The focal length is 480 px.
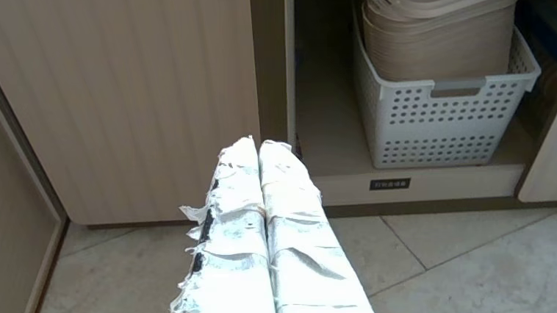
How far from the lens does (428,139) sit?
899 mm

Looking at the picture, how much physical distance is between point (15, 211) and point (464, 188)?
808mm

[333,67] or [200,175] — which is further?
[333,67]

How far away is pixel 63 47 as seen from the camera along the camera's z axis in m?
0.678

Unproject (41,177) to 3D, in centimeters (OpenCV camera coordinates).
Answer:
(-45.4, 3.9, 86.1)

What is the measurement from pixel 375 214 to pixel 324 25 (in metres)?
0.568

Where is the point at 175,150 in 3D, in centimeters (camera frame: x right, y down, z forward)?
(-18.3, -1.1, 82.9)

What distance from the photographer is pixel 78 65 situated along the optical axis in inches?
27.56

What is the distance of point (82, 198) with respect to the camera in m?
0.887

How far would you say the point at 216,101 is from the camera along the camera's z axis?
0.761 meters

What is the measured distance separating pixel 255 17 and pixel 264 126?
19.1 centimetres

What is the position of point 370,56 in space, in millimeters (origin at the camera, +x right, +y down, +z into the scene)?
(154, -169, 849)

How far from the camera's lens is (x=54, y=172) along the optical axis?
84.7 centimetres

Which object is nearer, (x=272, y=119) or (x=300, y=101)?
(x=272, y=119)

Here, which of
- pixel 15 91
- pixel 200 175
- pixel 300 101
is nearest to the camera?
pixel 15 91

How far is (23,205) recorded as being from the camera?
80.1 cm

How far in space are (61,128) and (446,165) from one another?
717mm

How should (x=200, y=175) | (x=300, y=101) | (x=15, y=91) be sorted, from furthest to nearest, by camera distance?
1. (x=300, y=101)
2. (x=200, y=175)
3. (x=15, y=91)

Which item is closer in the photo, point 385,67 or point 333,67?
point 385,67

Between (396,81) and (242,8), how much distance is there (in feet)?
1.021

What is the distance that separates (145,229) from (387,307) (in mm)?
480

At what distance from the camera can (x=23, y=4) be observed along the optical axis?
2.066ft

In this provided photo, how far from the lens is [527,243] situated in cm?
90.0
